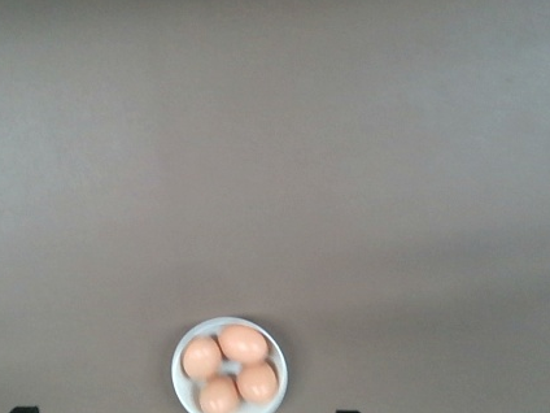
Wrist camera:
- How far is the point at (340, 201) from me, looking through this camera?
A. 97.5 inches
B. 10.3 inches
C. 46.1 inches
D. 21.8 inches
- D
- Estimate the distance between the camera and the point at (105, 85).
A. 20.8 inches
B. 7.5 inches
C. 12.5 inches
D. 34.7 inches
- A
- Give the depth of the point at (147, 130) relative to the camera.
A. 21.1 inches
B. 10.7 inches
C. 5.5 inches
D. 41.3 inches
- A
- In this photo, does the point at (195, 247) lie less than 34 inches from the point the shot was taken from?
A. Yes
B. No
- A
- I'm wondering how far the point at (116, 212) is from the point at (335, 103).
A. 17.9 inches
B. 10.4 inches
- B
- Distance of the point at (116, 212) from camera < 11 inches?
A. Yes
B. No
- B
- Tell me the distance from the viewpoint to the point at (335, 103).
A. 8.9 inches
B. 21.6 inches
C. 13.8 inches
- B
